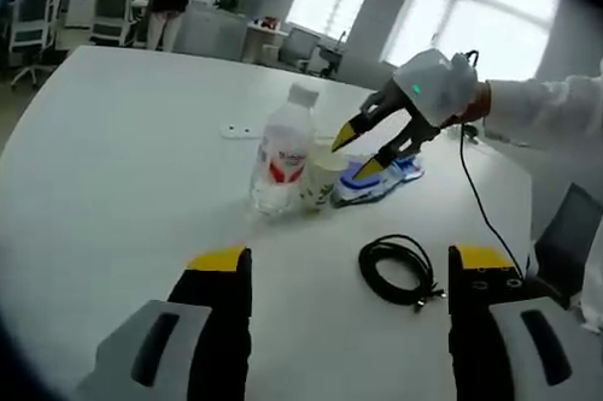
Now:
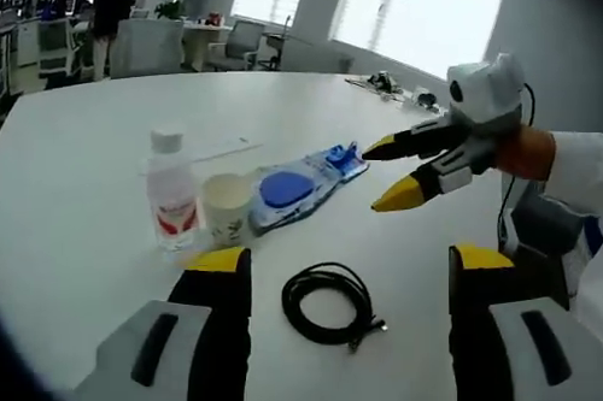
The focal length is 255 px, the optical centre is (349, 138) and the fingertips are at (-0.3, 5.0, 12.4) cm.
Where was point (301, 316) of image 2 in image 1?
[377, 275]
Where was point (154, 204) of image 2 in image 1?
[271, 149]
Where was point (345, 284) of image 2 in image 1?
[410, 257]
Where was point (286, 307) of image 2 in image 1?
[363, 268]
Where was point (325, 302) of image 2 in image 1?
[395, 268]
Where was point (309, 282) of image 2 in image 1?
[382, 250]
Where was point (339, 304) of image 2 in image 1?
[407, 271]
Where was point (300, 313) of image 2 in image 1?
[377, 273]
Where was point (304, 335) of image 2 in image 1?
[377, 293]
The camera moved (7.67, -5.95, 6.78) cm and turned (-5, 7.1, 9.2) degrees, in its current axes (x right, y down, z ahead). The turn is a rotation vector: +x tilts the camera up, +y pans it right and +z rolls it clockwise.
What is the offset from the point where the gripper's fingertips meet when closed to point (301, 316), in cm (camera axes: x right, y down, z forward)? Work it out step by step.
In image 1: (377, 275)
Lens distortion: too large to triangulate
Depth by eye ~ 22.7 cm
Right of the camera ~ -5.4 cm
Down from the camera ~ 19.7 cm
Offset = (right, down, depth) - fingertips = (-5.4, 19.7, 22.7) - (-0.3, 5.0, 12.4) = (-5.1, 14.7, 10.3) cm
Between the fingers? no
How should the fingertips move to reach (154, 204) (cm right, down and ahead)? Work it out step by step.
In image 1: (271, 149)
Lens distortion: too large to triangulate
Depth by eye ~ 19.0 cm
Right of the camera ~ -19.2 cm
Down from the camera ~ 6.5 cm
Offset = (right, down, depth) - fingertips = (-19.2, 6.5, 19.0) - (-0.3, 5.0, 12.4) = (-18.9, 1.5, 6.6) cm
Between the fingers? no
